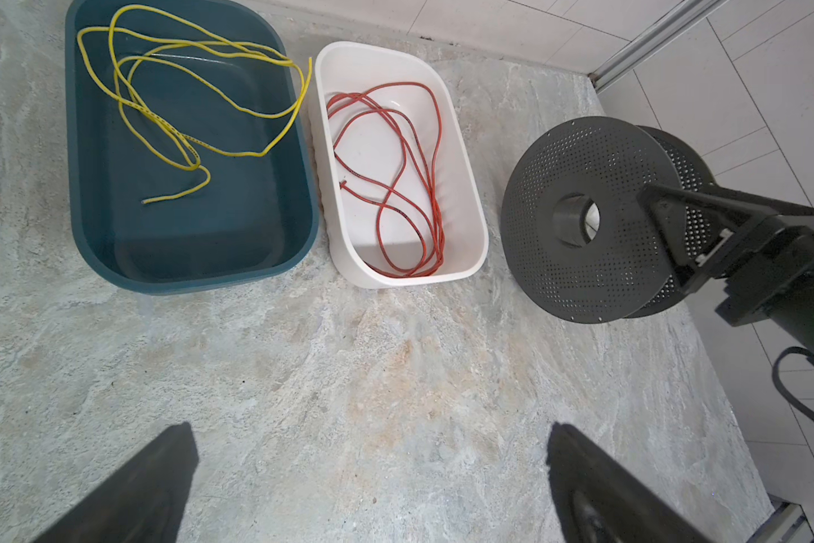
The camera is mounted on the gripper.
Is the spool less or more of a hazard to an arm working on the left side of the view than to one on the right?
less

If a pan meant to centre the spool went the right way but far too far, which edge of the view would the spool drift toward, left or right?
left

